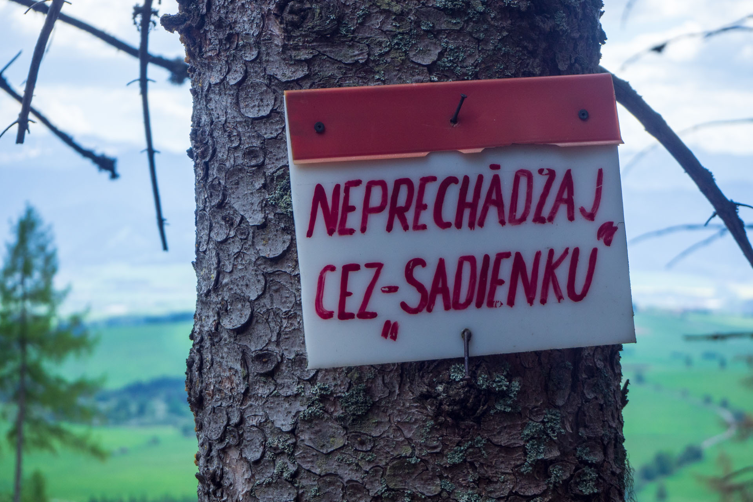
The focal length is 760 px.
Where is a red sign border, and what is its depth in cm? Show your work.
Pixel: (433, 113)
Opposite edges: (289, 127), (614, 107)
Apparent span = √((614 − 289)² + (127 − 107)²) = 326 px
Physical span ≈ 28.0 cm
Depth = focal length × physical span ÷ apparent span = 760 × 28.0 ÷ 326 = 65.3 cm
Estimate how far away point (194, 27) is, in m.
0.727
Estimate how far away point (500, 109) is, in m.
0.657
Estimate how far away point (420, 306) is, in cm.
65.1
